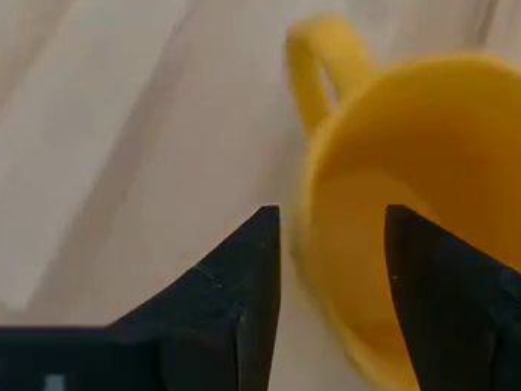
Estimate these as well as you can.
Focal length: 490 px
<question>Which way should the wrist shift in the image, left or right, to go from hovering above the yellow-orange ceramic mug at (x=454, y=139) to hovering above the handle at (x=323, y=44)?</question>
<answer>left</answer>
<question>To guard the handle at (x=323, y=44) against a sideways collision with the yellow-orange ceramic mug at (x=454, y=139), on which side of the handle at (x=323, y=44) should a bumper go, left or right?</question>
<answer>right</answer>
